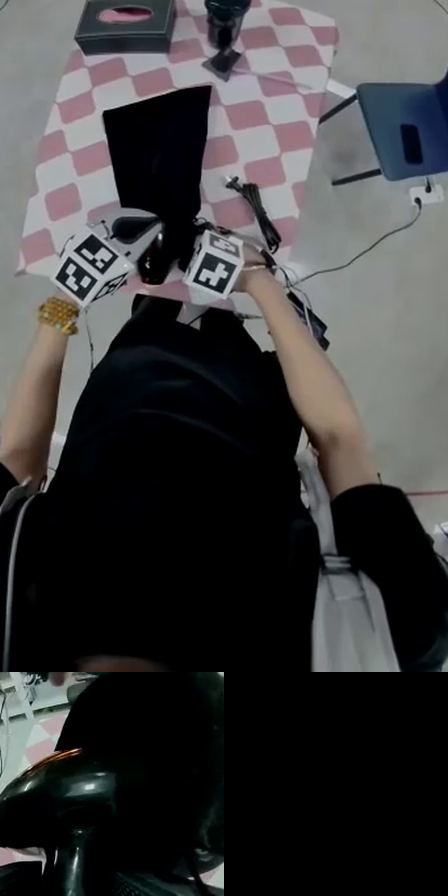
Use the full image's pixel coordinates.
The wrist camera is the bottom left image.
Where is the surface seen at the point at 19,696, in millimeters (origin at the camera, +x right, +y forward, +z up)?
(-1271, 1907, 1272)

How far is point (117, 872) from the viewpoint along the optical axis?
0.265 ft

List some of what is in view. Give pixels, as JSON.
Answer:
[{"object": "black hair dryer", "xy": [62, 863]}]

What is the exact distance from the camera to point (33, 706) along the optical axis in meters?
2.15

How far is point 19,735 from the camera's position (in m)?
1.90

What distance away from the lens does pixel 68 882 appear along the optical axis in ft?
0.25

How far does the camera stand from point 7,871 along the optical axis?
2.58 inches

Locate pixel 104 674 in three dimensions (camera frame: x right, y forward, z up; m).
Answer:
(-0.001, 0.057, 0.042)

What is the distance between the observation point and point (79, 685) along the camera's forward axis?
1.59 m

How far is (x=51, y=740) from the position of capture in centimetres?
31.5

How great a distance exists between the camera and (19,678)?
5.793 feet
